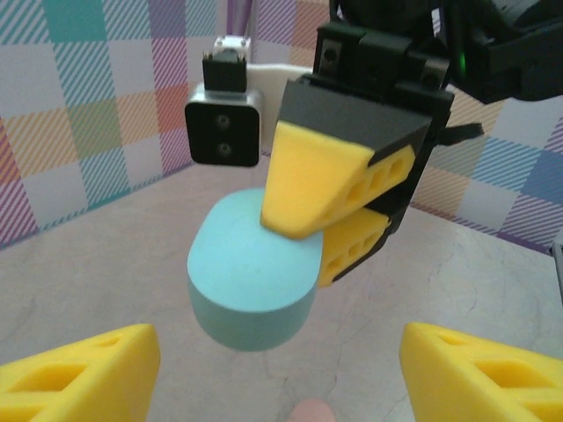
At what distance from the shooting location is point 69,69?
19.97 inches

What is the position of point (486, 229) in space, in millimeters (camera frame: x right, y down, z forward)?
(432, 35, 703)

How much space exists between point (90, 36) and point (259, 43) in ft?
1.297

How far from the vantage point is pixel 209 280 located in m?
0.095

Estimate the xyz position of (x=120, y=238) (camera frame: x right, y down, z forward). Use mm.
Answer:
(-240, 41, 530)

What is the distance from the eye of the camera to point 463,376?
6.1 centimetres

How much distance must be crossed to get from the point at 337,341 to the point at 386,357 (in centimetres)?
5.8

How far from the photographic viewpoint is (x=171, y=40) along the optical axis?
65.0 centimetres

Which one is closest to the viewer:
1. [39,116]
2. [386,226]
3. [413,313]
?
[386,226]

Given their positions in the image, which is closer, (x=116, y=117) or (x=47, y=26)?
(x=47, y=26)

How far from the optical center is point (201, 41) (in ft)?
2.340

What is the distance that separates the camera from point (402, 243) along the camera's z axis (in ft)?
1.957

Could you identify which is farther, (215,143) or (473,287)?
(473,287)

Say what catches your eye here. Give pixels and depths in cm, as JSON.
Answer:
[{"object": "light blue charging case", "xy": [251, 272], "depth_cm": 9.7}]

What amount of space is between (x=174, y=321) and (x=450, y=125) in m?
0.603

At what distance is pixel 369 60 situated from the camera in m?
0.144

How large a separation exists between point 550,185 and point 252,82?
2.179 ft

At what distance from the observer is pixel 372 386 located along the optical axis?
36.5 centimetres
